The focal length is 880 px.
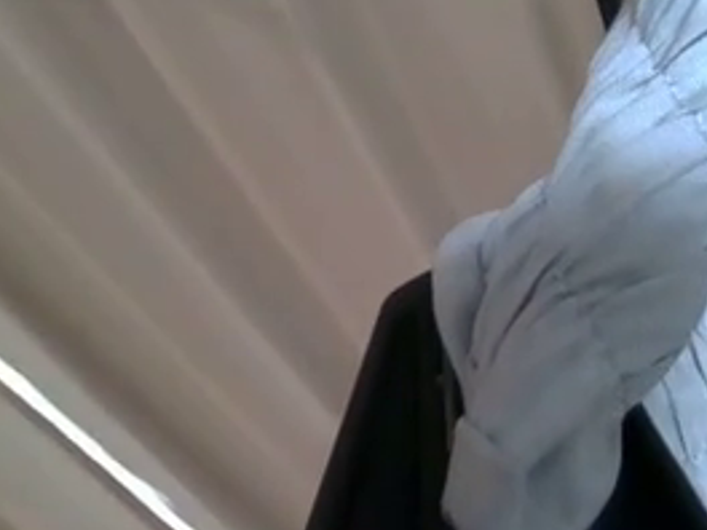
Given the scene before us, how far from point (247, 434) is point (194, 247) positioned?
0.221m

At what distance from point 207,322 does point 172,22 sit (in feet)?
0.894

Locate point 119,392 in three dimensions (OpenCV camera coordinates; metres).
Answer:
(-0.222, 0.123, 0.841)

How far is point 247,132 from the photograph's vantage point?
0.794 m

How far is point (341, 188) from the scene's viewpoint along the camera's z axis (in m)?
0.874

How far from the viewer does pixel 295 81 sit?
0.790m

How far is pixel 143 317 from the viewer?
32.31 inches

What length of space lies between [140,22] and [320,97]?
0.549 feet

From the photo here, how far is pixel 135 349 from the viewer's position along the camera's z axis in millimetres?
828

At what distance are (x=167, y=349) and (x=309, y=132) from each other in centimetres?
24.5

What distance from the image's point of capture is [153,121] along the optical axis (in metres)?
0.753

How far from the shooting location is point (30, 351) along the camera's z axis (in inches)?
31.24

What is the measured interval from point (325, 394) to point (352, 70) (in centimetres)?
33.5

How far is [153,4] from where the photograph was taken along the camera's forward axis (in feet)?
2.353

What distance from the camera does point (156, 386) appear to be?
85.3 cm

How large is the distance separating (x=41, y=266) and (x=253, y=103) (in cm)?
22.8

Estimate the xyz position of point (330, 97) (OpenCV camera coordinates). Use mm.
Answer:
(-19, -147, 797)

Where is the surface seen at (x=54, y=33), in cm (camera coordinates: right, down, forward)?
(-22.6, -17.5, 69.8)
